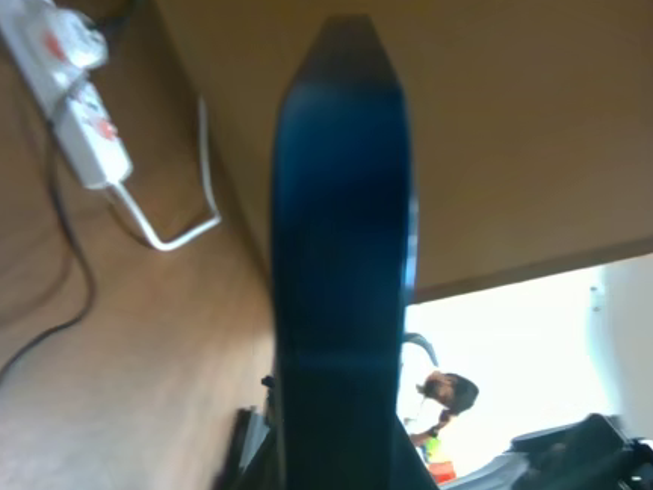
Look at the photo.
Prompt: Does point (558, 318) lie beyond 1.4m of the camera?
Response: Yes

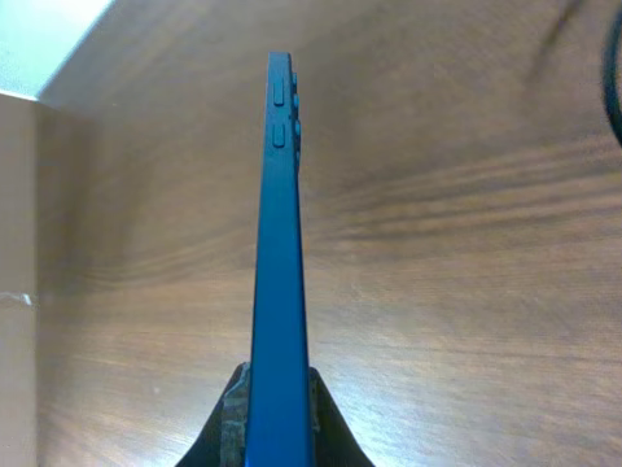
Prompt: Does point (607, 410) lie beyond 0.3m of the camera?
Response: No

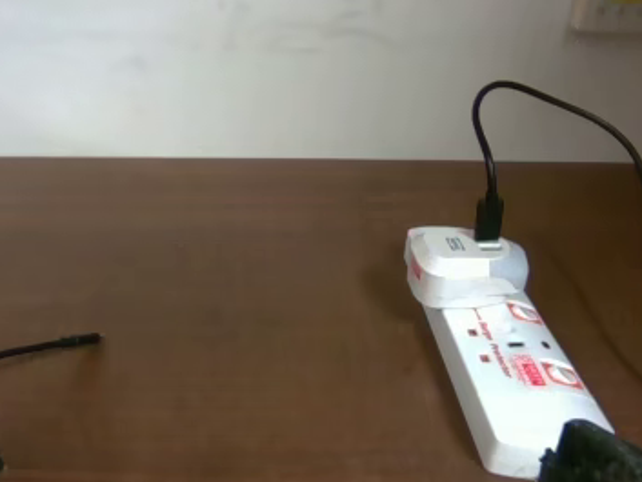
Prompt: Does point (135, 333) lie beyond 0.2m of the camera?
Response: Yes

